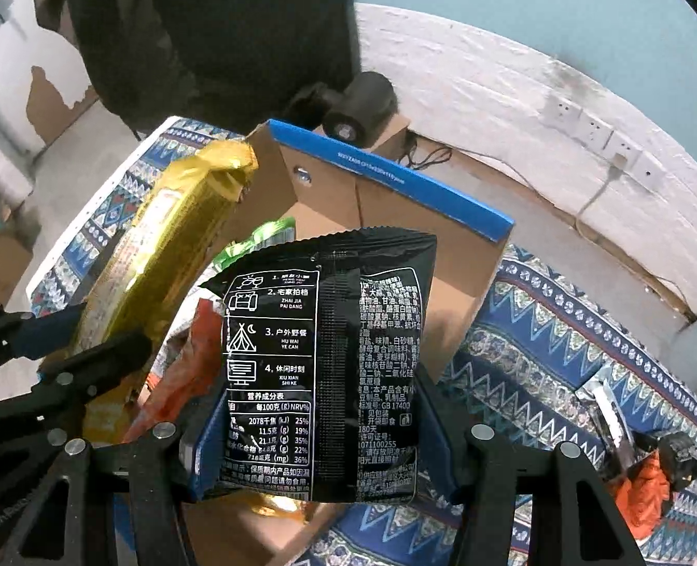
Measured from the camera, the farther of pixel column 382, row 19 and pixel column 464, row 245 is pixel column 382, row 19.
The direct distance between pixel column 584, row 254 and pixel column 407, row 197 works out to 77.0 cm.
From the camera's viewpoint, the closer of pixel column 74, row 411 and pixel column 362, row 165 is pixel column 74, row 411.
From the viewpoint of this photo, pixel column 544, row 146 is 63.1 cm away.
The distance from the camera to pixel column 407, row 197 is 22.4 cm.
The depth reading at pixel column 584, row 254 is 70.0 cm.
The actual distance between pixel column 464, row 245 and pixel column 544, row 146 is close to 65.1 cm.
